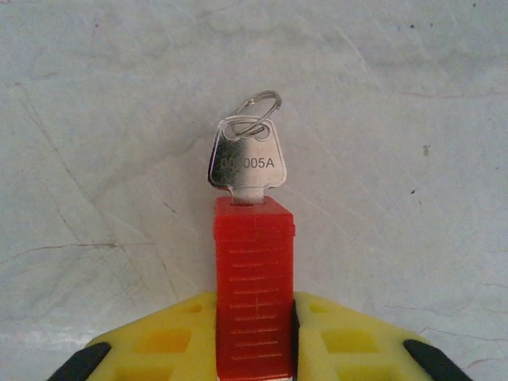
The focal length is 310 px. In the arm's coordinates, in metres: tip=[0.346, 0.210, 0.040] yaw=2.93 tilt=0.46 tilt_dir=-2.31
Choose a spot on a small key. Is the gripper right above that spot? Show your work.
Small key: pixel (248, 166)
Going straight down, the gripper lands at: (255, 309)
Gap right in the picture: about -0.001 m
Gap up in the picture: about 0.043 m
Picture right, in the arm's axes = (cos(yaw), sin(yaw)) = (cos(2.93), sin(2.93)) = (-0.978, 0.210)
Picture up, in the arm's axes = (-sin(yaw), cos(yaw)) = (-0.210, -0.978)
Move = gap right * picture right + gap up * picture up = -0.001 * (-0.978, 0.210) + 0.043 * (-0.210, -0.978) = (-0.008, -0.042) m
New position = tip + move = (0.346, 0.210) + (-0.008, -0.042) = (0.338, 0.168) m
Distance to move = sqrt((-0.008)^2 + (-0.042)^2) = 0.043 m
Lined up (within 0.02 m)? 0.043 >= 0.02, so no
